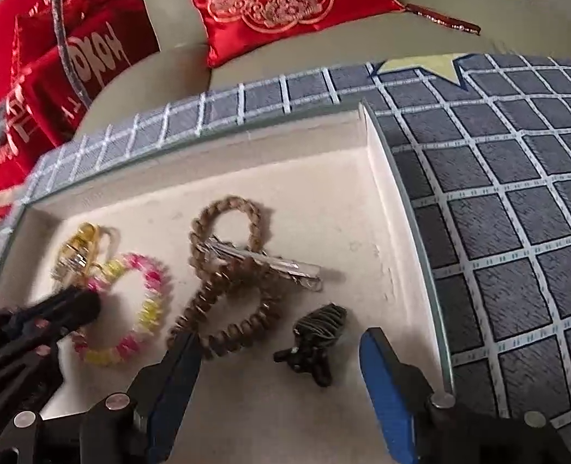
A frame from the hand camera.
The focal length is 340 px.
- The point at (331, 14) to the point at (403, 297), how far, in centimetres? Tell me briefly.
- Just about 61.4 cm.
- Camera distance of the point at (342, 45), in centimetres? Answer in a sentence.
- It's about 48.6 cm away.
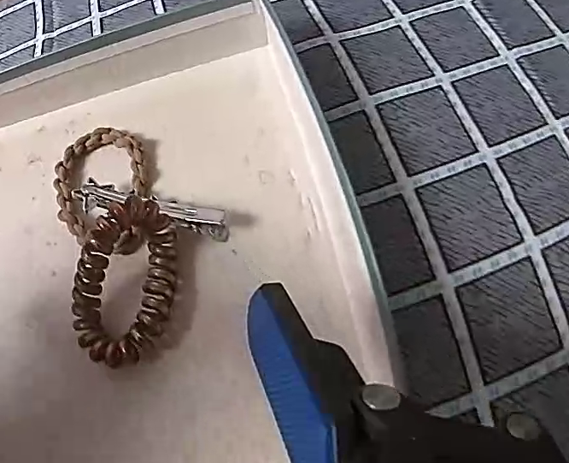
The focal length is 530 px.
- The point at (279, 352) to the point at (241, 437), how far, in centimetres? Tell me briefly.
- Just about 7.9 cm.
- Camera distance of the point at (241, 437), in centimetres? Answer in a sentence.
- It's about 16.8 cm away.
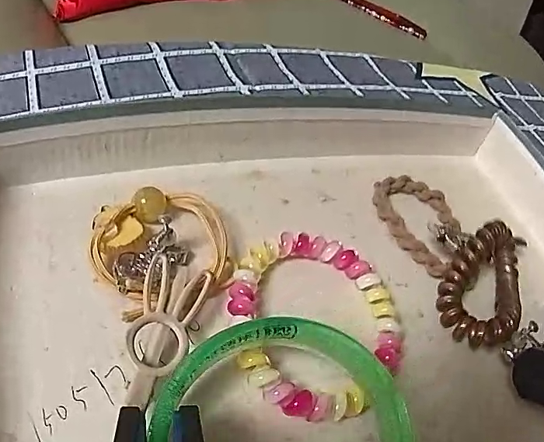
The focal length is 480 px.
- The point at (369, 140) to the point at (328, 231), how far, in centimetres? Tell me briefly.
- Just about 6.6 cm.
- Camera distance of the point at (309, 149), in centimetres? Answer in a sentence.
- It's about 22.8 cm away.
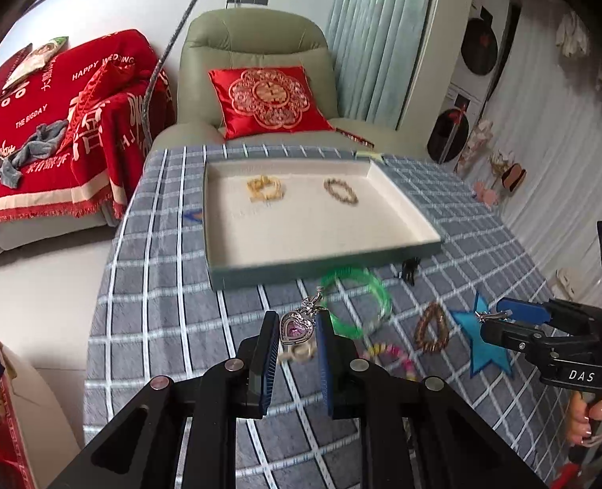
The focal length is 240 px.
- The point at (411, 187) to the point at (112, 181), how far, in centimetres? Tell me briefly.
- Just about 85.1 cm.
- Camera distance of the point at (395, 351), in centimetres? Answer in a sentence.
- It's about 19.5 cm away.
